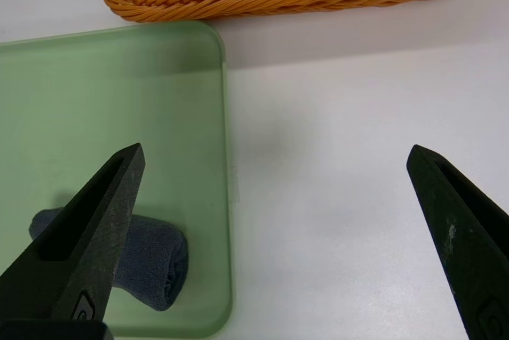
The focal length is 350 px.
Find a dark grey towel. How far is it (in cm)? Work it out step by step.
Location: (150, 274)
Opposite edges: (142, 302), (165, 222)
Span in the image = sqrt((165 - 142)^2 + (302 - 222)^2) = 83 px
Physical span ≈ 6.1 cm
Distance = focal length * physical span / span in the image = 350 * 6.1 / 83 = 25.7 cm
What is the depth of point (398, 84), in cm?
28.1
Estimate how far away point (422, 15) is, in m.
0.28
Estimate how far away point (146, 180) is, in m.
0.31
